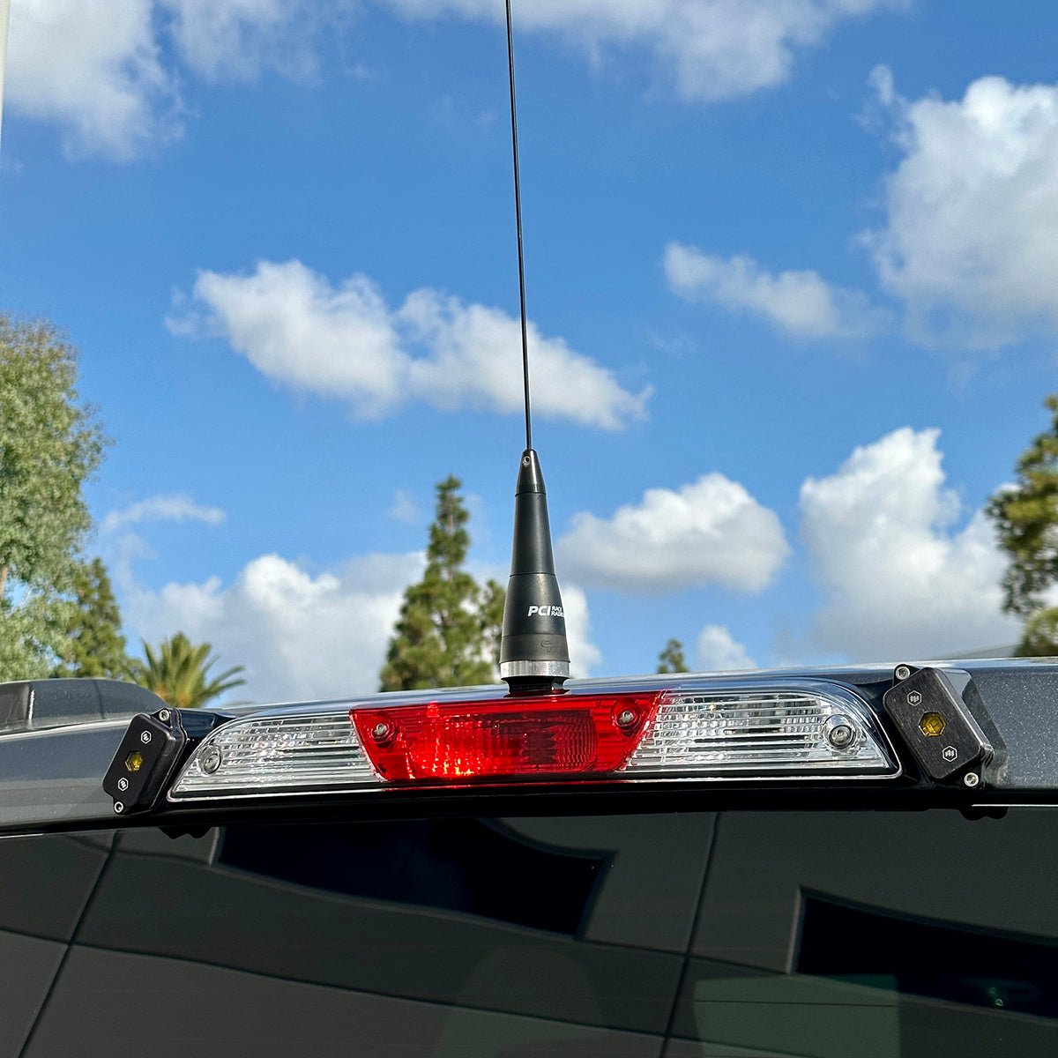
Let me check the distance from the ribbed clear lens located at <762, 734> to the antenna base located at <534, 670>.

Straight line: 188 millimeters.

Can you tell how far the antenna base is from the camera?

I'd estimate 1134 millimeters.

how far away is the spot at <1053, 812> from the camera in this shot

Close to 951 millimeters.

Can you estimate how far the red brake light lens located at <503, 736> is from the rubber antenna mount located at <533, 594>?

Looks like 171 millimeters.

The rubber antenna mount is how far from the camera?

Depth: 1181 millimeters.

